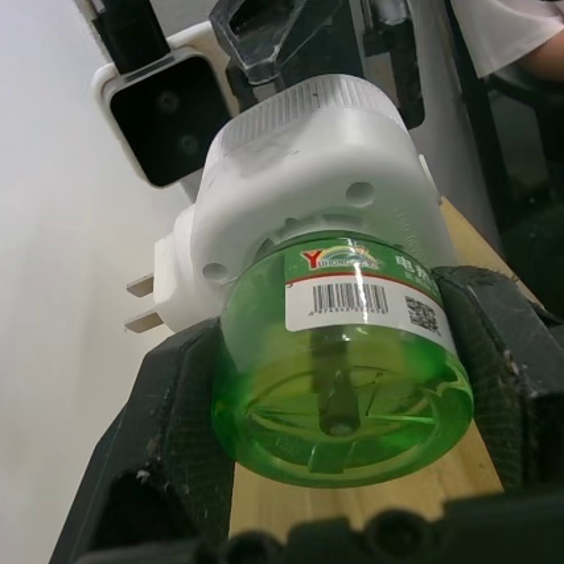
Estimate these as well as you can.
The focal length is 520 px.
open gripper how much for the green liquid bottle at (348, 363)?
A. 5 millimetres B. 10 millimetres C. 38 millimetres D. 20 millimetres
C
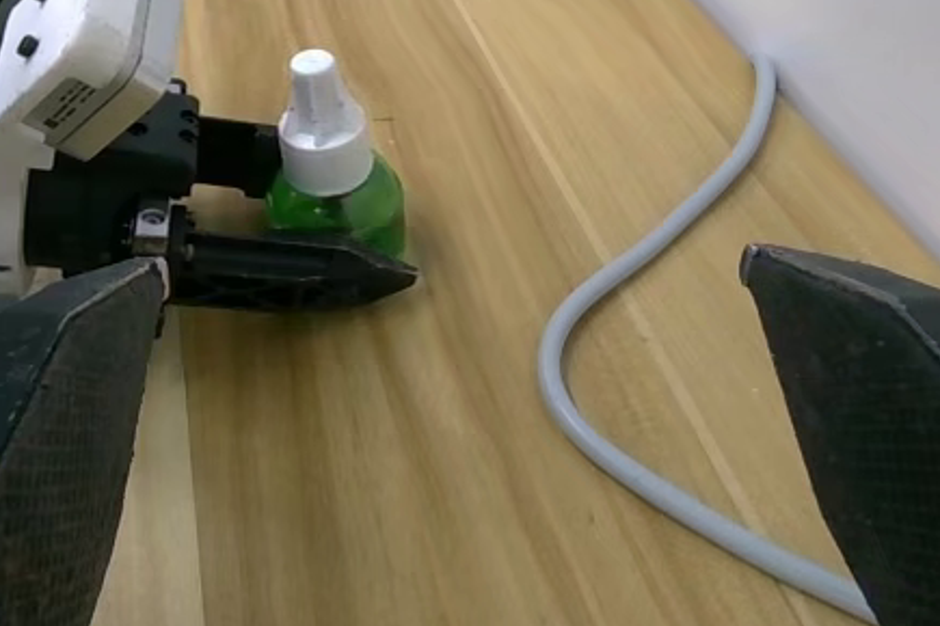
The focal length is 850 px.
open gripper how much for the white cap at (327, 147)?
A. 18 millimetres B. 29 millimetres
B
